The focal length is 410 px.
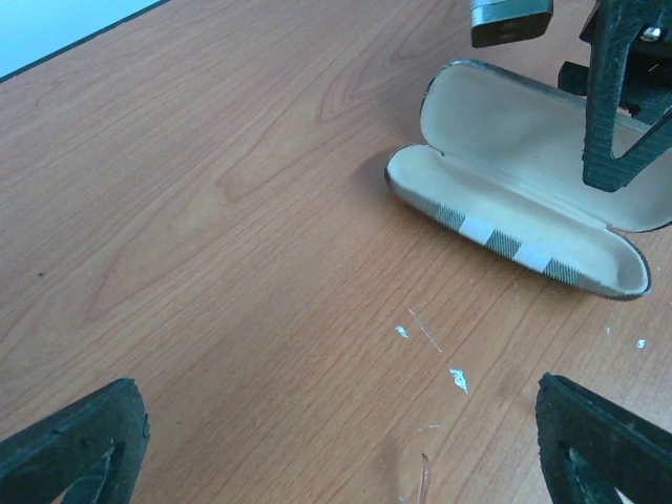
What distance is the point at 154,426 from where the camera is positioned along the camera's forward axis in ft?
0.652

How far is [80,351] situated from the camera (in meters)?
0.215

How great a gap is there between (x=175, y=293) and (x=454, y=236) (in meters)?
0.171

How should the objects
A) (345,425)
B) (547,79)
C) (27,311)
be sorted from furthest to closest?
(547,79)
(27,311)
(345,425)

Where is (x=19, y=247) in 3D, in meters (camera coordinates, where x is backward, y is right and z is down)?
(-0.242, -0.187, -0.004)

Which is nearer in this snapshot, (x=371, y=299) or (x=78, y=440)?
(x=78, y=440)

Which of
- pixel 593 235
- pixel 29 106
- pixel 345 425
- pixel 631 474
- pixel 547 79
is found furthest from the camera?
pixel 547 79

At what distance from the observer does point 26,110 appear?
295 millimetres

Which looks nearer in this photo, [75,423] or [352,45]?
[75,423]

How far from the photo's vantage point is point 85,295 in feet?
0.753

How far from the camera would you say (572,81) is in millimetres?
256

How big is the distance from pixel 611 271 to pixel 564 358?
57 mm

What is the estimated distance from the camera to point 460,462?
0.197 metres

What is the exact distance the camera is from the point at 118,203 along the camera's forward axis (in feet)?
0.854

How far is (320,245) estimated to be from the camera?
0.826 feet

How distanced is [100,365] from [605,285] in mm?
272

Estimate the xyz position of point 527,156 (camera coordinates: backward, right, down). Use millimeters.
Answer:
(-248, 118, -58)

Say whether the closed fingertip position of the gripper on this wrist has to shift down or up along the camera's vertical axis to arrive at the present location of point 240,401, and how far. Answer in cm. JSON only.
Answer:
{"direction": "down", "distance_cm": 4.0}

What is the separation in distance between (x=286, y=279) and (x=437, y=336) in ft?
0.299

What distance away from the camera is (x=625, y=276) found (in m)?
0.225

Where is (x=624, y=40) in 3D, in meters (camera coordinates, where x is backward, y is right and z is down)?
(-0.167, 0.120, -0.087)

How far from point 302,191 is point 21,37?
296mm

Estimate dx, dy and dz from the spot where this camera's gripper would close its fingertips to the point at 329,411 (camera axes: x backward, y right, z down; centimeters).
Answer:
(-11.1, -0.3, 4.4)

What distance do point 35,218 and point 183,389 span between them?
14.8 centimetres

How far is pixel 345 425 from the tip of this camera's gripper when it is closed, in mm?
119

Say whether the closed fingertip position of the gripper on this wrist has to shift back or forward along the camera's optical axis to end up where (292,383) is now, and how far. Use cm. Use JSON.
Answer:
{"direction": "forward", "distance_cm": 11.7}

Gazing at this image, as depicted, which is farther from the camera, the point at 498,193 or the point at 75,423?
the point at 498,193
